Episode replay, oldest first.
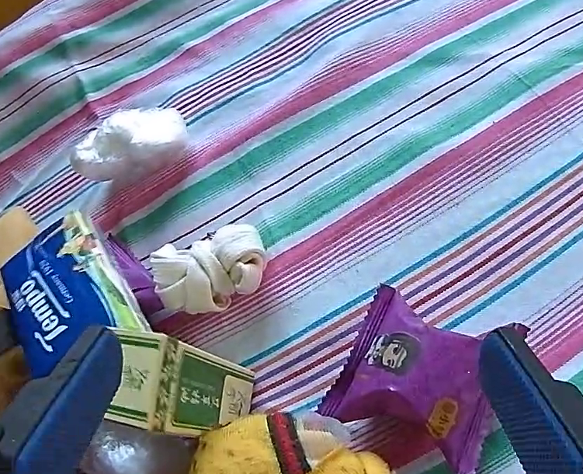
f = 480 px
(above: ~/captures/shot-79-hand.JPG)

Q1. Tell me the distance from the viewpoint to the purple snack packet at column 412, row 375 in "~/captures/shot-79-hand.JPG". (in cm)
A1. 14.9 cm

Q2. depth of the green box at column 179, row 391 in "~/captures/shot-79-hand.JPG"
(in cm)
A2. 14.5 cm

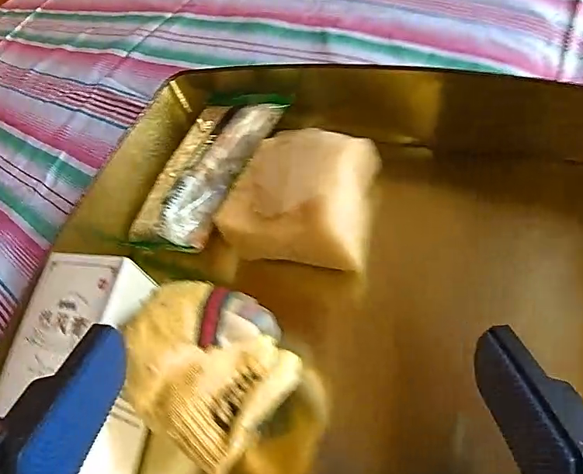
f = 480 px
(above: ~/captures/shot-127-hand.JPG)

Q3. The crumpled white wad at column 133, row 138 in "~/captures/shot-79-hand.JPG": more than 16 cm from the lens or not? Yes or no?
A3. yes

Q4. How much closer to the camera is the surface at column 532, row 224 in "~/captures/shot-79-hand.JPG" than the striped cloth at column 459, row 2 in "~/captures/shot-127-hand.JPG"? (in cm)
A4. 12.4 cm

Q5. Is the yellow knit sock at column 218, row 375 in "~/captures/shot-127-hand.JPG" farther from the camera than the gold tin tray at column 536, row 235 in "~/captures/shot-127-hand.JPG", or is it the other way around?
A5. the gold tin tray

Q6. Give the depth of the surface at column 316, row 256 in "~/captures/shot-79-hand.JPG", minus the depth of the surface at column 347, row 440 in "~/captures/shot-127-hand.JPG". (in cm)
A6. 3.3 cm

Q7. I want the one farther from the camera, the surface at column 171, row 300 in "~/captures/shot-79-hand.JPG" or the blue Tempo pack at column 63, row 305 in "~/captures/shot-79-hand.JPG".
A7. the surface at column 171, row 300 in "~/captures/shot-79-hand.JPG"

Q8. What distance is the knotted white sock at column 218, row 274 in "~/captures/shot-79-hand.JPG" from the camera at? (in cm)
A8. 20.1 cm

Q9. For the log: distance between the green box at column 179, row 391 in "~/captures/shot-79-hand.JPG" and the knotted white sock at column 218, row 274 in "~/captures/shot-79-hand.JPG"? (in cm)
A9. 6.6 cm

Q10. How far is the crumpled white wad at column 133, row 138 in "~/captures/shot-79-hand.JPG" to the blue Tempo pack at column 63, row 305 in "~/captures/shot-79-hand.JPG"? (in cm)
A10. 11.0 cm

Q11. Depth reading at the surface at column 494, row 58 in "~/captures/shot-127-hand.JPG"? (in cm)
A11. 27.6 cm

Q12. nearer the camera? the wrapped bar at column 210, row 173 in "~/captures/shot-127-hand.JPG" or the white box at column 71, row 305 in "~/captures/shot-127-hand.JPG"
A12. the white box

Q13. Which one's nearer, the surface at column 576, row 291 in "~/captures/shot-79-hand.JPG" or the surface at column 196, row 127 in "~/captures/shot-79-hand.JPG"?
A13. the surface at column 576, row 291 in "~/captures/shot-79-hand.JPG"

